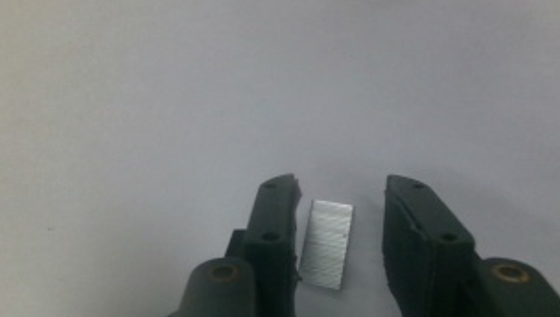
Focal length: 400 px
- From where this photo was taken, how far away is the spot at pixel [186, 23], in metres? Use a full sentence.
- The camera sees the spot at pixel [186, 23] at a depth of 0.159 metres.
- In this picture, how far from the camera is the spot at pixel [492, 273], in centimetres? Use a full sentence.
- The distance from the camera to the spot at pixel [492, 273] is 6.5 centimetres.
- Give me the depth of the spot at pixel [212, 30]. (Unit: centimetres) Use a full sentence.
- In this image, the depth of the spot at pixel [212, 30] is roughly 15.6 centimetres.
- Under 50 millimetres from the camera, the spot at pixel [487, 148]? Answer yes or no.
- no
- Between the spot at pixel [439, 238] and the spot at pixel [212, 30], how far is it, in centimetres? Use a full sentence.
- As the crow flies, the spot at pixel [212, 30] to the spot at pixel [439, 238] is 11.9 centimetres.
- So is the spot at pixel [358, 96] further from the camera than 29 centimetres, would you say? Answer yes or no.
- no
